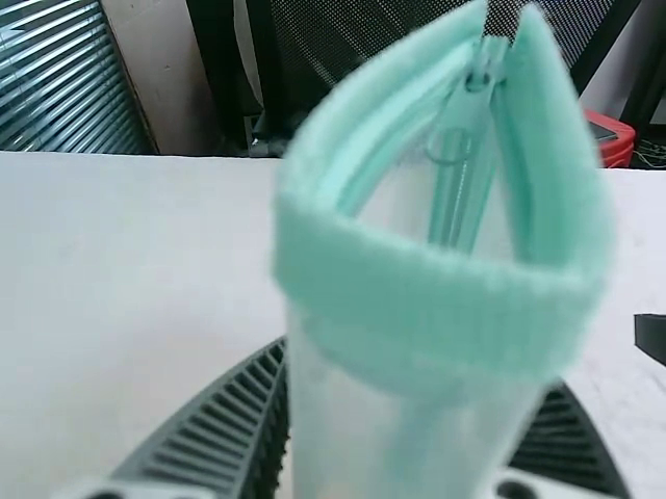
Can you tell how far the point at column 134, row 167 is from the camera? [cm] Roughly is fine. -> 48
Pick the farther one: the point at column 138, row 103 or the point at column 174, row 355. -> point at column 138, row 103
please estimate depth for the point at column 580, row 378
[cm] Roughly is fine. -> 28
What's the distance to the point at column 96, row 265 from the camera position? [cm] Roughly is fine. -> 36
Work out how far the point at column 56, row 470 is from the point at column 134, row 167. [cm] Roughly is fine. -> 32
